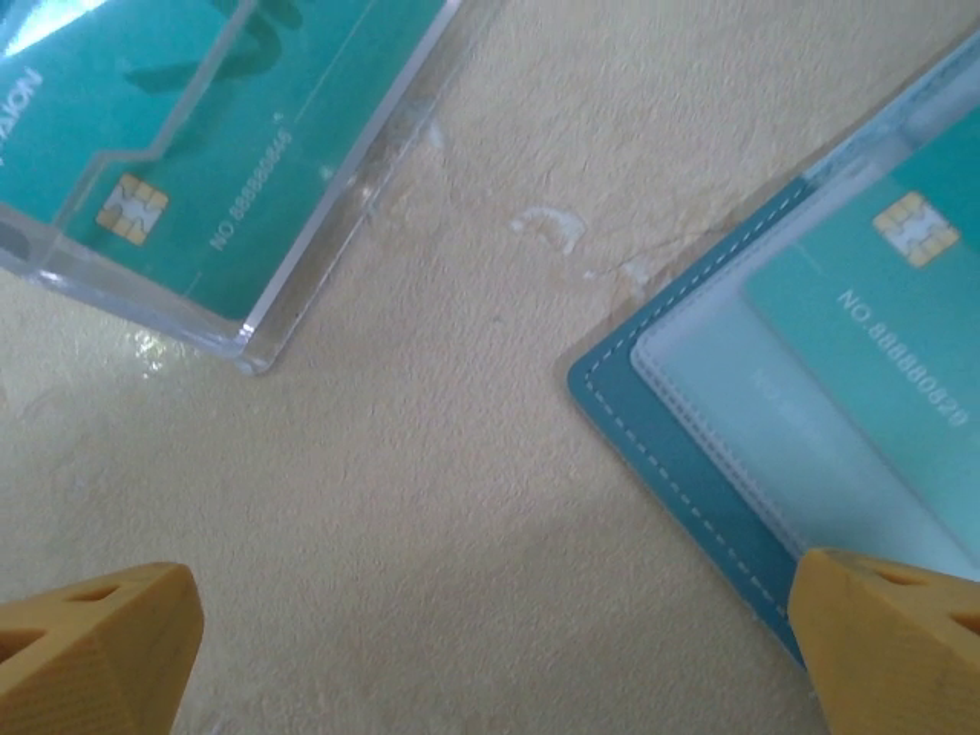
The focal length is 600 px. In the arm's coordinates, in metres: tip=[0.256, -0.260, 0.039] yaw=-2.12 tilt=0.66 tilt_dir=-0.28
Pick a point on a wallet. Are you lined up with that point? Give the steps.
Wallet: pixel (659, 437)
Going straight down, the gripper lands at: (512, 560)
Offset right in the picture ≈ 0.028 m
Offset up in the picture ≈ 0.023 m
Picture right, in the arm's axes = (cos(yaw), sin(yaw)) = (cos(-2.12), sin(-2.12)) = (-0.522, -0.853)
Picture up, in the arm's axes = (-sin(yaw), cos(yaw)) = (0.853, -0.522)
Move = offset right × picture right + offset up × picture up = 0.028 × (-0.522, -0.853) + 0.023 × (0.853, -0.522) = (0.005, -0.036) m
New position = tip + move = (0.256, -0.260) + (0.005, -0.036) = (0.261, -0.296) m
Length of the move = √(0.005² + (-0.036)²) = 0.036 m
Lined up (within 0.02 m)? 0.036 ≥ 0.02, so no
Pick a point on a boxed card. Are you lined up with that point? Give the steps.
Boxed card: pixel (216, 107)
Going straight down, the gripper lands at: (512, 560)
Offset right in the picture ≈ -0.051 m
Offset up in the picture ≈ 0.084 m
Picture right, in the arm's axes = (cos(yaw), sin(yaw)) = (cos(-2.12), sin(-2.12)) = (-0.522, -0.853)
Picture up, in the arm's axes = (-sin(yaw), cos(yaw)) = (0.853, -0.522)
Move = offset right × picture right + offset up × picture up = -0.051 × (-0.522, -0.853) + 0.084 × (0.853, -0.522) = (0.098, 0.000) m
New position = tip + move = (0.256, -0.260) + (0.098, 0.000) = (0.354, -0.260) m
Length of the move = √(0.098² + 0.000²) = 0.098 m
Lined up (within 0.02 m)? 0.098 ≥ 0.02, so no
